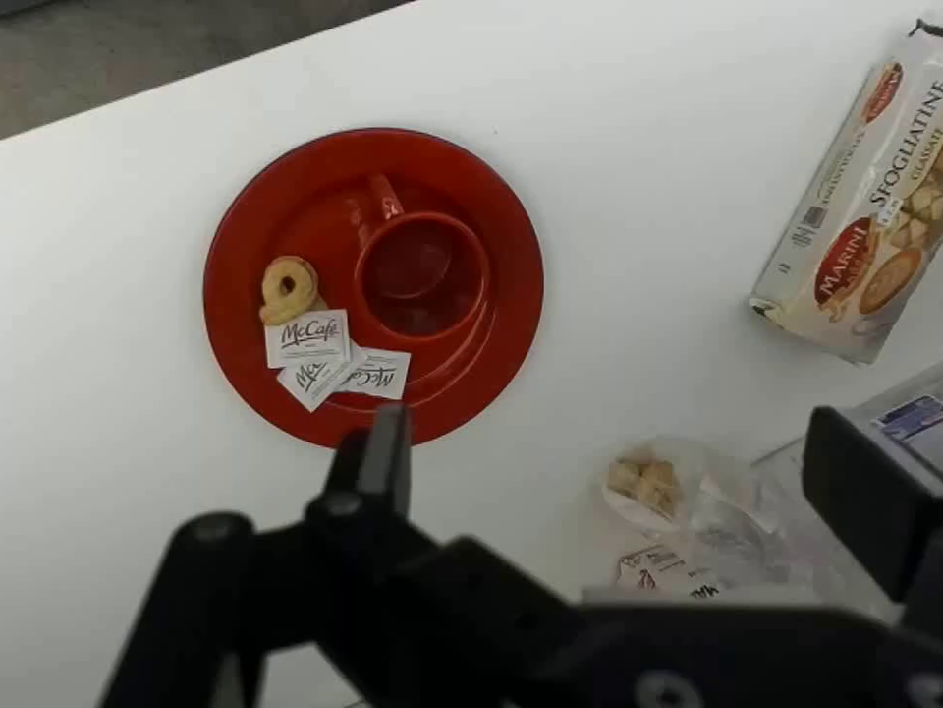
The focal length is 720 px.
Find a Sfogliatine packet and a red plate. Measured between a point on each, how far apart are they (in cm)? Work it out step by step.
Sfogliatine packet: pixel (900, 197), depth ~ 54.2 cm
Red plate: pixel (517, 257), depth ~ 55.8 cm
Offset across the image ~ 29.0 cm
Depth offset = 55.8 - 54.2 = 1.6 cm
Straight-line distance = sqrt(offset across the image**2 + depth offset**2) = sqrt(29.0**2 + 1.6**2) = 29.0 cm
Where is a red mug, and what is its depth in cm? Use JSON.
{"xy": [421, 275], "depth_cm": 55.2}
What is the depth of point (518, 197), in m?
0.568
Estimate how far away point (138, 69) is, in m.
1.236
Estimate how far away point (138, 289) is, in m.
0.531
